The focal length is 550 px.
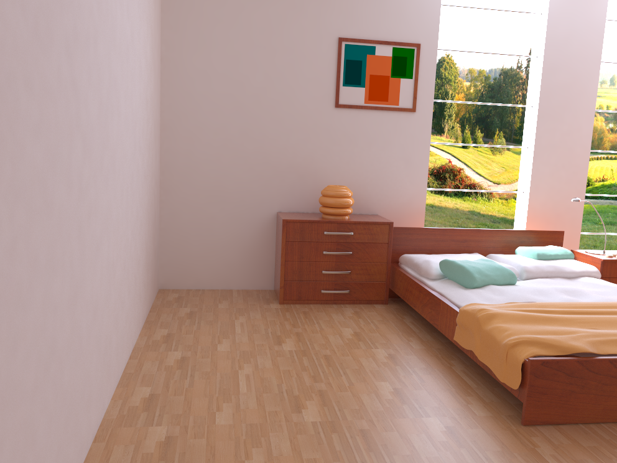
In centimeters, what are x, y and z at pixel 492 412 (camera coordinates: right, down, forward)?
(82, 80, 245)

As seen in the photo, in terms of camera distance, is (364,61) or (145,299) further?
(364,61)

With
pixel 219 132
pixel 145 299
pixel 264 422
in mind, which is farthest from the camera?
pixel 219 132

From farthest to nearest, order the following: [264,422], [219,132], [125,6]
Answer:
[219,132]
[125,6]
[264,422]

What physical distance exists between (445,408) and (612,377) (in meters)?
0.72

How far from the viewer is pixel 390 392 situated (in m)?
2.61

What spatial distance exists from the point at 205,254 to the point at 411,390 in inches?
84.3

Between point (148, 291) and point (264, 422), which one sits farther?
point (148, 291)

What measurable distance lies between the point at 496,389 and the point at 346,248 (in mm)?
1582

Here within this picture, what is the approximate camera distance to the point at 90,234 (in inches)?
77.0

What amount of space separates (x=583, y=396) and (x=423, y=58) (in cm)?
281

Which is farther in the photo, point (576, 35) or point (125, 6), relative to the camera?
point (576, 35)

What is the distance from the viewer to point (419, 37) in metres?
4.24

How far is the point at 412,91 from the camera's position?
14.1 ft

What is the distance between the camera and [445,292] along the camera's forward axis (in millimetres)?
3337

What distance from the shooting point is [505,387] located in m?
2.49

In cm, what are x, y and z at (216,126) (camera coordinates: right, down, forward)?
(-68, -79, 411)

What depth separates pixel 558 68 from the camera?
445cm

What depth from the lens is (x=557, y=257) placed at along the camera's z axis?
13.2 ft

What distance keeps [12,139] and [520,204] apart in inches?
168

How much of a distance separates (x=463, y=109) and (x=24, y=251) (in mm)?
5978

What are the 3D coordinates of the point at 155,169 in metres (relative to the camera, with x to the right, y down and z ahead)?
(-1.07, -0.43, 3.85)

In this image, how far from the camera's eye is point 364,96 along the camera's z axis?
13.9 ft
